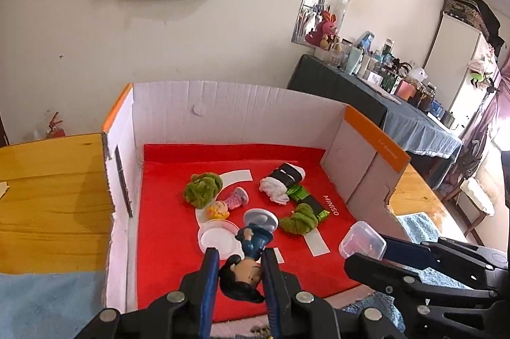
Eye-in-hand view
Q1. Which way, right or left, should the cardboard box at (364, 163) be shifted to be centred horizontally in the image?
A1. left

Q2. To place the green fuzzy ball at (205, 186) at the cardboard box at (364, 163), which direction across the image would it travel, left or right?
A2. right

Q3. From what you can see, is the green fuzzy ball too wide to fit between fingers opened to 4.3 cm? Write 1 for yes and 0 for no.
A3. 0

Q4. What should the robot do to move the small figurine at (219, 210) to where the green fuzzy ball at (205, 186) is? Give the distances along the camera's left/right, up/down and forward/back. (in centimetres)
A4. left by 1.5, up by 2.3, forward by 0.3

